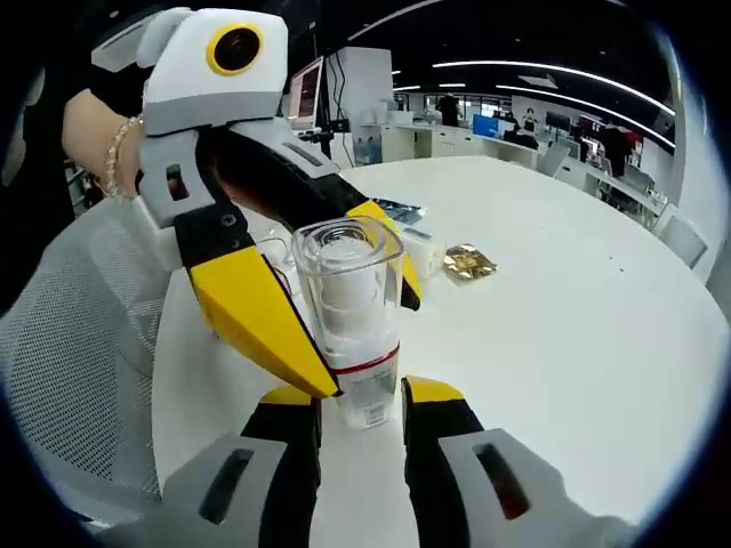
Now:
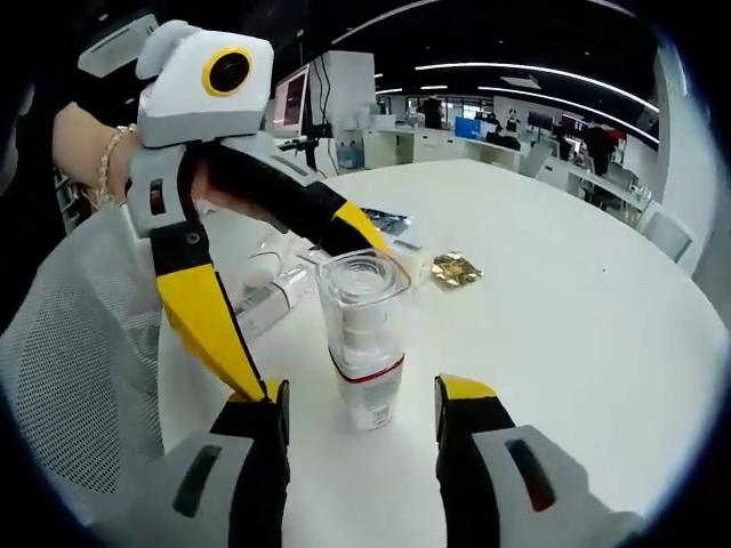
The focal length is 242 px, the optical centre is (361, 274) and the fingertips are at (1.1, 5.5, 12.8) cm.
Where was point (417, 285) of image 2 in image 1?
[427, 277]
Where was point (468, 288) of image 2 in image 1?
[482, 281]
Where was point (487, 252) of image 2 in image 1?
[502, 247]
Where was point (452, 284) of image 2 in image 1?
[465, 277]
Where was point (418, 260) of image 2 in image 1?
[429, 250]
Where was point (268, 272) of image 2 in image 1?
[274, 257]
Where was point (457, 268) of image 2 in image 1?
[471, 261]
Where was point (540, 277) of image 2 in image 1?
[557, 274]
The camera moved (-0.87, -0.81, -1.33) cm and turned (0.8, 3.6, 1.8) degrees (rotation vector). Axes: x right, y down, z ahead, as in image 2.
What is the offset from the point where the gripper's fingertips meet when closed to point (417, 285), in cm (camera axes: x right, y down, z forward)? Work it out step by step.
In image 1: (427, 277)
Lens distortion: small
With the camera's turn undone = (427, 277) rotated by (-0.8, -3.6, -1.8) degrees = (411, 279)
Shift in x = 411 − 417 = -6 px, too small to triangulate
Depth ≈ 26.0 cm
Right of the camera = (x − centre x) × depth ÷ focal length = (417 − 361) × 26.0 ÷ 242 = 6.0 cm
Down from the camera = (y − centre y) × depth ÷ focal length = (285 − 274) × 26.0 ÷ 242 = 1.2 cm
Offset = (right, down, depth) − fingertips = (6.0, 1.2, 26.0) − (1.1, 5.5, 12.8) = (4.9, -4.3, 13.2) cm
Between the fingers? no
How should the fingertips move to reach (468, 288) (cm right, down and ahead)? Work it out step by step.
In image 1: (482, 281)
Lens distortion: small
With the camera's turn undone = (482, 281) rotated by (-0.8, -3.6, -1.8) degrees = (464, 281)
Shift in y = 281 − 288 = -7 px, too small to triangulate
Depth ≈ 25.4 cm
Right of the camera ≈ 12.1 cm
Down from the camera ≈ 1.5 cm
Offset = (right, down, depth) − fingertips = (12.1, 1.5, 25.4) − (1.1, 5.5, 12.8) = (11.0, -4.0, 12.6) cm
Between the fingers? no
